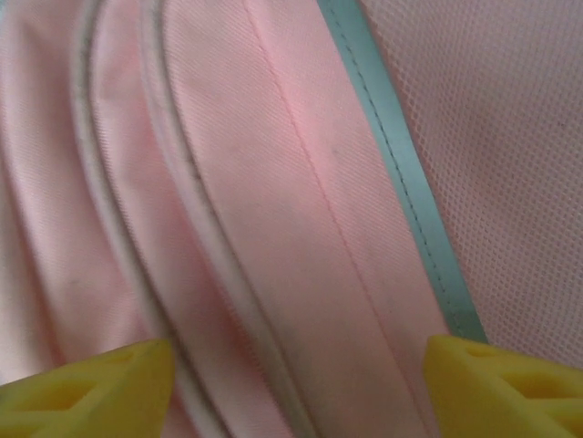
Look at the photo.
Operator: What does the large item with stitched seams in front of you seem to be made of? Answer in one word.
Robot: Fabric
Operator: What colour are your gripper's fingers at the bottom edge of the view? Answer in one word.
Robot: Yellow
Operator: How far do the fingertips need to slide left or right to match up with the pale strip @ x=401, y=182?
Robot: right 2.9 centimeters
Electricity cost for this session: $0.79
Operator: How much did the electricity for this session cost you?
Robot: The electricity for this session cost $0.79.
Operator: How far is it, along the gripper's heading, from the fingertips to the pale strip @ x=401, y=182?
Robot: roughly 2.5 centimeters
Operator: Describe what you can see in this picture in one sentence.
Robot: A close-up of a pink fabric item with piped seams, a grey-green stitched strip and a mesh panel, with two yellow gripper fingers at the bottom corners.
